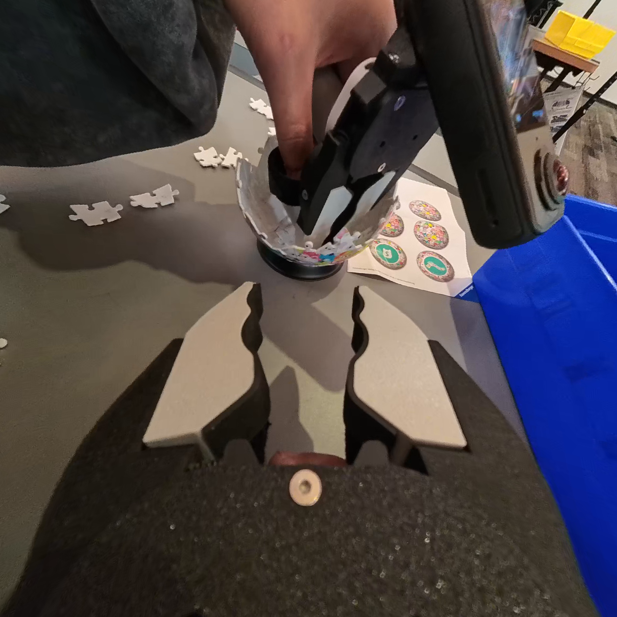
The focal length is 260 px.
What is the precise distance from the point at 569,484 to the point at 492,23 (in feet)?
0.83

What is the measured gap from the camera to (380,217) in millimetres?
205

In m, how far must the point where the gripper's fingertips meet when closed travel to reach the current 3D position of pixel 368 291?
0.04

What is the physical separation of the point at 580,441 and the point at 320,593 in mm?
222

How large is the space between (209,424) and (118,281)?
0.643 ft

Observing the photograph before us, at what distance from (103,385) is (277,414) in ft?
0.37

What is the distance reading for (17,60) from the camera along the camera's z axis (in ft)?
0.38

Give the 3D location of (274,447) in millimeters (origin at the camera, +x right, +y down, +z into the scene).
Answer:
(-22, 90, 167)

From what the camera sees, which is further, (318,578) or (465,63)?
(465,63)

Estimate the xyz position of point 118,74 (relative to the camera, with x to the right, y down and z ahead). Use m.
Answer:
(-0.100, -0.123, 0.135)

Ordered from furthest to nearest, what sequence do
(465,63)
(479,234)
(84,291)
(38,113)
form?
(84,291) → (38,113) → (479,234) → (465,63)

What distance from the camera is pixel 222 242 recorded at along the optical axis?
0.25m

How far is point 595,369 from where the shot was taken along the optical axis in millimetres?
164

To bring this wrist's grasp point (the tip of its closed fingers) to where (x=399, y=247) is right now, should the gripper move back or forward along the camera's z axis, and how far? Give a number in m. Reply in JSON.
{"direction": "forward", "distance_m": 0.154}

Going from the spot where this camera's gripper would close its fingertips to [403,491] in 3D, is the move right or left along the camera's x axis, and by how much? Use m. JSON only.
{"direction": "right", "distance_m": 0.018}

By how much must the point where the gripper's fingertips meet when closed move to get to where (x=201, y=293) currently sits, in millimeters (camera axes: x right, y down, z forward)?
(-88, -2, 72)

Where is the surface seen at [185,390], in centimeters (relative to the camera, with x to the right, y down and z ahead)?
(-3.4, 2.3, 7.2)

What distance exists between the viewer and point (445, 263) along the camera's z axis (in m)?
0.30

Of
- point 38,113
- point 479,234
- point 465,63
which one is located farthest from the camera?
point 38,113

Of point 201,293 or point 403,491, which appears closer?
point 403,491

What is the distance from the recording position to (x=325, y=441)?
0.17m

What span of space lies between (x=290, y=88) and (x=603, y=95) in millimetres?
6495

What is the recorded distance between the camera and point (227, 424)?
0.06 metres

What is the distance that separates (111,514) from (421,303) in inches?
10.33

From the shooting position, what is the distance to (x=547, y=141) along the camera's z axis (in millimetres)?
105

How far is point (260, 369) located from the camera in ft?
0.26
